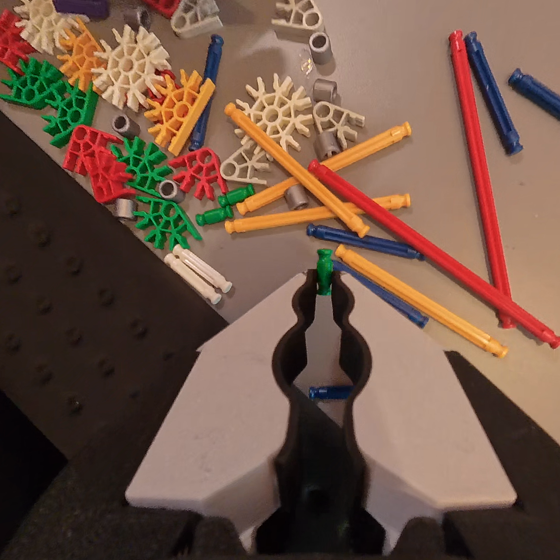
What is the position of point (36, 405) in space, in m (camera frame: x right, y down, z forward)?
(-0.112, 0.060, 0.197)

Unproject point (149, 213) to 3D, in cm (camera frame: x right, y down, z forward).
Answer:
(-6.1, -3.0, 20.6)

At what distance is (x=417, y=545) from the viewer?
0.170 feet

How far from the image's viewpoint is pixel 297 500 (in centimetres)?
16.1

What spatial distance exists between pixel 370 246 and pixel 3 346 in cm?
17.9

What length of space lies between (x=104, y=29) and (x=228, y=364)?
211 mm

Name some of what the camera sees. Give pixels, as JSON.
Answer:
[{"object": "short green rod", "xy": [323, 273]}]

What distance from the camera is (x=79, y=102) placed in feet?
0.729

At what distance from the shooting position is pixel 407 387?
80 mm

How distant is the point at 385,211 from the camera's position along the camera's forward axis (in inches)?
6.78

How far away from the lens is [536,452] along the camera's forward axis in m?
0.064

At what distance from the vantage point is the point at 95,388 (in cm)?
19.0

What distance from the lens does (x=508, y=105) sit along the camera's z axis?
0.172m

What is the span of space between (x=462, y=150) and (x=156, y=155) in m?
0.143
